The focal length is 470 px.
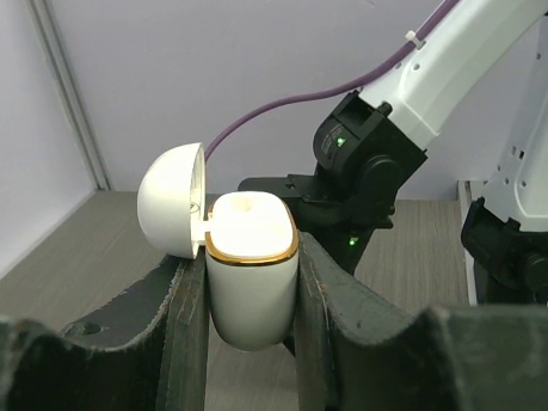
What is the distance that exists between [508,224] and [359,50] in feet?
1.295

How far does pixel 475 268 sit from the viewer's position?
53.4 cm

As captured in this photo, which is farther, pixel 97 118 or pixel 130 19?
pixel 97 118

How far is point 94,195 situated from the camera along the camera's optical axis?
3.157 feet

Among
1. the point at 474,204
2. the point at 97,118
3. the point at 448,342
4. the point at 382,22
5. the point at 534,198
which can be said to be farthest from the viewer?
the point at 97,118

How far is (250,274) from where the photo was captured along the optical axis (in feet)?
0.354

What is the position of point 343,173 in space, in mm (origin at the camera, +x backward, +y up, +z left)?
(-358, 24, -52)

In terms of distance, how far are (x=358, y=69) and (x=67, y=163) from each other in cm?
60.3

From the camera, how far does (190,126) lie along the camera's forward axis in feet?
2.901

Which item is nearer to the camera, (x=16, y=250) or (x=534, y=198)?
(x=534, y=198)

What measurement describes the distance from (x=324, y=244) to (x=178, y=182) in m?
0.296

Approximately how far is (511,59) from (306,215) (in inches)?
19.88

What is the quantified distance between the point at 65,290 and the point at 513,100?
0.743 metres

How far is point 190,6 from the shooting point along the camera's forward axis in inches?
30.03

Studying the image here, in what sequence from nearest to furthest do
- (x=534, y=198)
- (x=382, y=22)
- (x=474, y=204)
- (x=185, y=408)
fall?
(x=185, y=408) < (x=534, y=198) < (x=474, y=204) < (x=382, y=22)

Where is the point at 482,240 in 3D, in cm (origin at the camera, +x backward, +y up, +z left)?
(-47.3, -3.5, -20.8)

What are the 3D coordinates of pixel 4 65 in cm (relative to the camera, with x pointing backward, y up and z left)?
(-77.6, 24.0, 46.3)

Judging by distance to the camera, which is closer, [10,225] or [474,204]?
[474,204]

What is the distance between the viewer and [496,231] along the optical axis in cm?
45.9

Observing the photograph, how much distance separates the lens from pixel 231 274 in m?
0.109

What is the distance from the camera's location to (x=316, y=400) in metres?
0.078

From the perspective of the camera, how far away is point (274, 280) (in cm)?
11.0

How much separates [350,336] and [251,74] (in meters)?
0.773
